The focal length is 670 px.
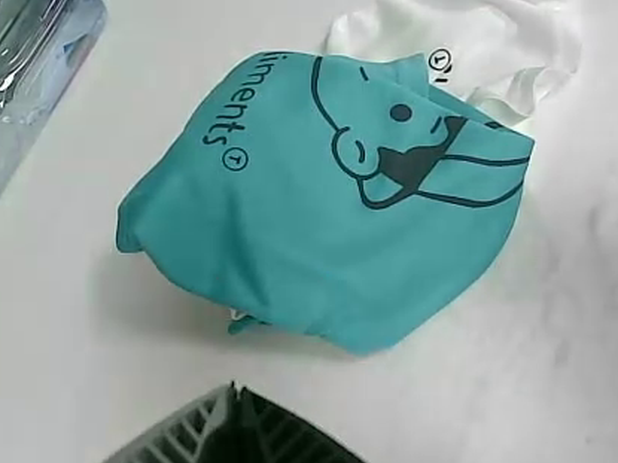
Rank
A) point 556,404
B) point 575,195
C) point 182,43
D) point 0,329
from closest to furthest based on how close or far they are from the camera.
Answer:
point 556,404, point 575,195, point 0,329, point 182,43

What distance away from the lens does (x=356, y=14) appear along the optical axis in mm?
411

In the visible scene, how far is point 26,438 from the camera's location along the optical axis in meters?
0.358

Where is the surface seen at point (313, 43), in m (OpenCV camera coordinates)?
(0.002, -0.115, 0.424)

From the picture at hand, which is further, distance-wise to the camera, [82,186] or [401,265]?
[82,186]

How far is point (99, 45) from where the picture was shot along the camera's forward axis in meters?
0.500

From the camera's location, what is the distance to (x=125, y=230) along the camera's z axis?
0.315 meters

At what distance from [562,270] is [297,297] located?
0.118m

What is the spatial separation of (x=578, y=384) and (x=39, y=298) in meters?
0.303

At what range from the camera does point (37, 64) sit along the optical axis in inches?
18.89

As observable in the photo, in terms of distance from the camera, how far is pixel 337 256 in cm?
30.7

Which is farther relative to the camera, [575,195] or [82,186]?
[82,186]

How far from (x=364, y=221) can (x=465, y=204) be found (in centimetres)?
4.6

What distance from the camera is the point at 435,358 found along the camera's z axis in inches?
11.97

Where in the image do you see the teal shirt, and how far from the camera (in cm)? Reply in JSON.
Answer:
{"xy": [320, 207], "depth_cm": 30.8}

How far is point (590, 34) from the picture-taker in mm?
359

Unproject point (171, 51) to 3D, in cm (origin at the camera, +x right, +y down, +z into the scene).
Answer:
(-9.4, -12.3, 46.8)
